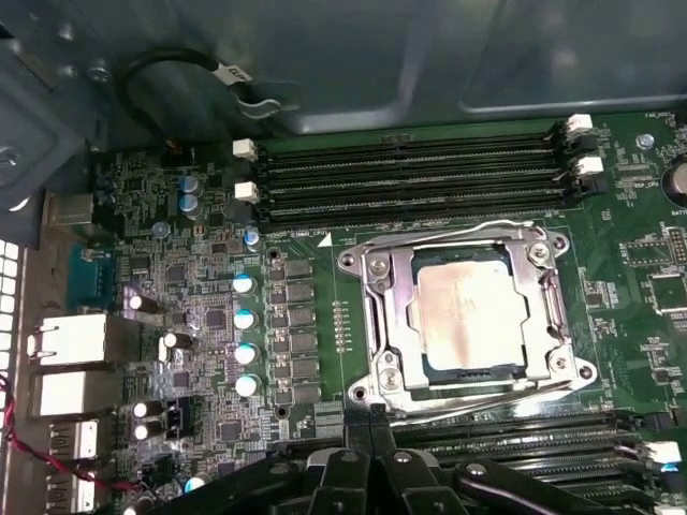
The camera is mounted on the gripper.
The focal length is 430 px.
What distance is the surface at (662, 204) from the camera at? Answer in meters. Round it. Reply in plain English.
Maybe 0.19 metres.
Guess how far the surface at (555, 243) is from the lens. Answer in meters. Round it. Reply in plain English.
Somewhere near 0.19 metres.
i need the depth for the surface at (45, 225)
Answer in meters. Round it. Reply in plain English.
The camera is 0.16 metres from the surface at (45, 225).
